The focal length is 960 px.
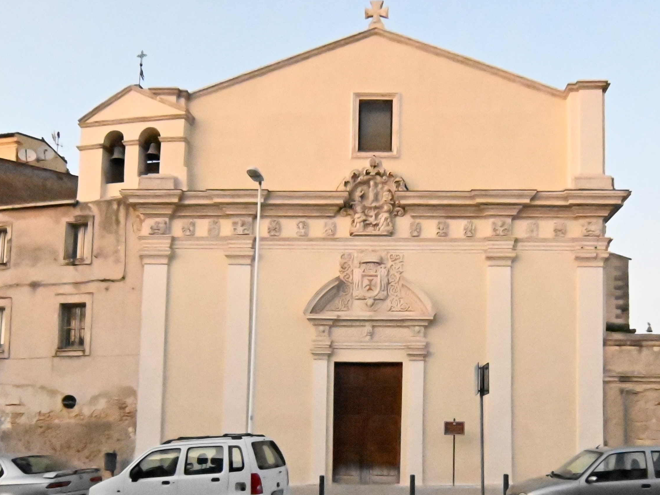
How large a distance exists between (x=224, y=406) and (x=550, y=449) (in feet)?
24.1

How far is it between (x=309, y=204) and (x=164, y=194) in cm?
339

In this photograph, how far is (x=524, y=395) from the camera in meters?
21.2

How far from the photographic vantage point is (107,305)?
23.0 m

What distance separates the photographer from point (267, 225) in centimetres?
2245

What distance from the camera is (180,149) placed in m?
22.9

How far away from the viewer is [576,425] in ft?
68.6

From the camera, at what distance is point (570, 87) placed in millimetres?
22195

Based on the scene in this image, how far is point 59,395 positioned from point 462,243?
10.2 m

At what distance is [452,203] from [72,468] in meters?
10.0

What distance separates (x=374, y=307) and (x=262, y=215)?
338cm

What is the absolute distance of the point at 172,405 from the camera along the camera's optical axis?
22155mm

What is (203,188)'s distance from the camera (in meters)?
22.9

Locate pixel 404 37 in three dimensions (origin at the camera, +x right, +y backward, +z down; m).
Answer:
(1.78, -22.80, -4.98)

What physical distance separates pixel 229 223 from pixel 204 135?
7.49 feet

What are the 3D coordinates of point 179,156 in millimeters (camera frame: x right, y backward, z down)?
(-3563, -22860, -2143)

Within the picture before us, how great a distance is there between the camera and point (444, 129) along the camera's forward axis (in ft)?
73.6

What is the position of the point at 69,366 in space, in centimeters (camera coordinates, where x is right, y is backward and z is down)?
(-620, -2312, 285)
